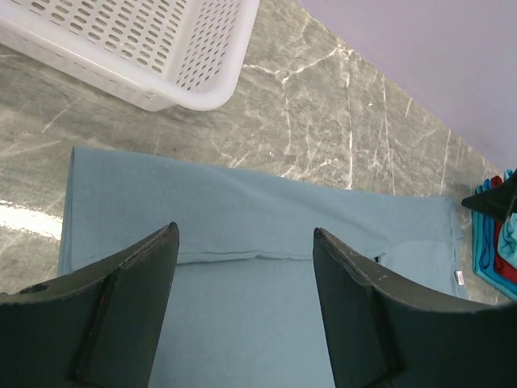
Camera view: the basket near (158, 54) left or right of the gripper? Left, no doubt.
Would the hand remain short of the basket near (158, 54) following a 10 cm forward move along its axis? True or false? true
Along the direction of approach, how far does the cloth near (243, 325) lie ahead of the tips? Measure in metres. 0.026 m or so.
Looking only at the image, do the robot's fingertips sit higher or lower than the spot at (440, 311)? The robot's fingertips are higher in the image.
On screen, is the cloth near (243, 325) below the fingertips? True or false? True.
